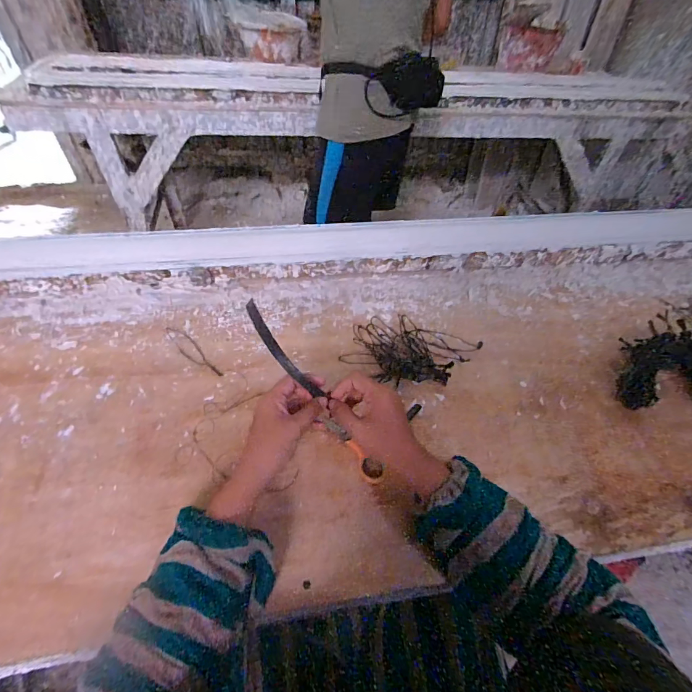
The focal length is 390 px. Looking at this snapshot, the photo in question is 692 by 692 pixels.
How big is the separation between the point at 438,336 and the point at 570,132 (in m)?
1.40

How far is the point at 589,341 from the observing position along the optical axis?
630 mm

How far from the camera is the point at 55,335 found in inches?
22.85

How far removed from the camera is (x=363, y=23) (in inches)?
36.97

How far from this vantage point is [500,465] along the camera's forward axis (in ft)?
1.63

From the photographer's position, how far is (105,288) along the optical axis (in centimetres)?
63.3

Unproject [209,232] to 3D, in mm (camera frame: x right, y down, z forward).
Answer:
(-238, -200, 681)

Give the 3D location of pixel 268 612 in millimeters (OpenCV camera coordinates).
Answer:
(-73, 251, 377)

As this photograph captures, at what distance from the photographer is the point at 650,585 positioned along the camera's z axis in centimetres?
118.7

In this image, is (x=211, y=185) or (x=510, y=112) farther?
(x=211, y=185)

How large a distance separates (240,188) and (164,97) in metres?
1.18

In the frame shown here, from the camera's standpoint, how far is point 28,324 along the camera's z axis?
1.941ft

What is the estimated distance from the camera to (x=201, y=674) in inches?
12.89

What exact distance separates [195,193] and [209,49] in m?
0.73

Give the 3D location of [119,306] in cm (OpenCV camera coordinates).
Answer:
(-36.1, -6.4, 62.7)

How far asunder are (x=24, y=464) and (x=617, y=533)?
0.68m

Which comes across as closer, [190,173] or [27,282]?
[27,282]

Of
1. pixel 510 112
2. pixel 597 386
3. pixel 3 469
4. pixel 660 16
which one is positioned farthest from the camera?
pixel 660 16

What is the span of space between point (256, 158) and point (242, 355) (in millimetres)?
2167

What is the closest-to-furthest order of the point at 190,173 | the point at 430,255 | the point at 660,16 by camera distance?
the point at 430,255 → the point at 660,16 → the point at 190,173

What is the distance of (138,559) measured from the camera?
40.8 cm

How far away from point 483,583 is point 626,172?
200.1 centimetres

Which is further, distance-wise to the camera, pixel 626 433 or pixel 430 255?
pixel 430 255
